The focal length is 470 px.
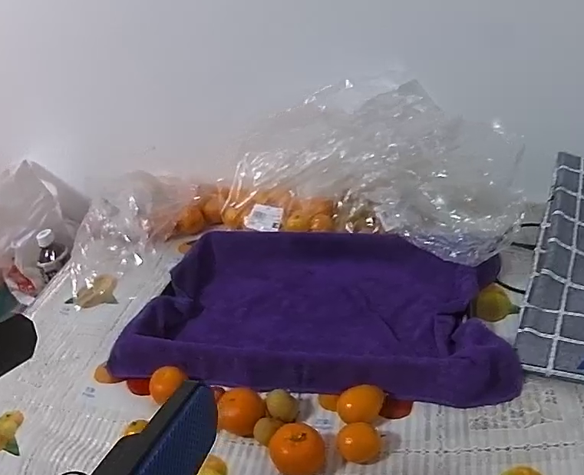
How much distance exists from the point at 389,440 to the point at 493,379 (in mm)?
102

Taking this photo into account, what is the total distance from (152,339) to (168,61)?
46.3 cm

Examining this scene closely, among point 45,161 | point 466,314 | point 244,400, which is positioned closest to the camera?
point 244,400

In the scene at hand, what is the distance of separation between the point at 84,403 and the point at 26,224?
44.5cm

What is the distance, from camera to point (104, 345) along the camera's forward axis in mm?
503

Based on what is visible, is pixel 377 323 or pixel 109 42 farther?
pixel 109 42

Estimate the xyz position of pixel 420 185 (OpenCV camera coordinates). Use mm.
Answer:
(157, -65, 564)

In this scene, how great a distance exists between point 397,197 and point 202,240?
253 mm

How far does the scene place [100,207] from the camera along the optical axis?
657mm

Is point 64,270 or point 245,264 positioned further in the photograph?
point 64,270

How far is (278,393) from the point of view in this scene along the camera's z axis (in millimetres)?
381

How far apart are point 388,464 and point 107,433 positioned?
0.259 m

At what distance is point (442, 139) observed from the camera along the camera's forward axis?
0.503 meters

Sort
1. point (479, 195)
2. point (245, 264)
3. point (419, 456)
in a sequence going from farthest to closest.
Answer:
point (245, 264) → point (479, 195) → point (419, 456)

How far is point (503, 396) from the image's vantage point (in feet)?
1.154

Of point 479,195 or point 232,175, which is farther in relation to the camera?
point 232,175

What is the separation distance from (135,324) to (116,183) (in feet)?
1.000

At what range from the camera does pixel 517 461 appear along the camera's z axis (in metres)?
0.299

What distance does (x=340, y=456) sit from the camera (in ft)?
1.124

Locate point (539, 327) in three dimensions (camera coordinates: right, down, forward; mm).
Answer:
(227, 84, 390)

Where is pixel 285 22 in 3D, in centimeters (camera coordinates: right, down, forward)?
(-2.2, -30.8, 63.8)

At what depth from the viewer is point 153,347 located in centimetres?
44.3

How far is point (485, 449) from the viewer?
0.316 metres
